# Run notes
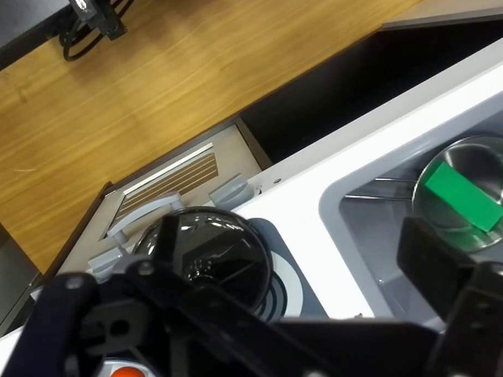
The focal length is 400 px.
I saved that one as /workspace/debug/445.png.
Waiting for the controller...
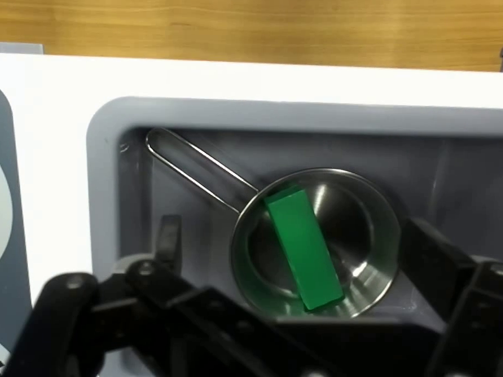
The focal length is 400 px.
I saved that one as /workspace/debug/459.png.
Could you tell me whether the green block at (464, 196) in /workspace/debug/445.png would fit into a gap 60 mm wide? yep
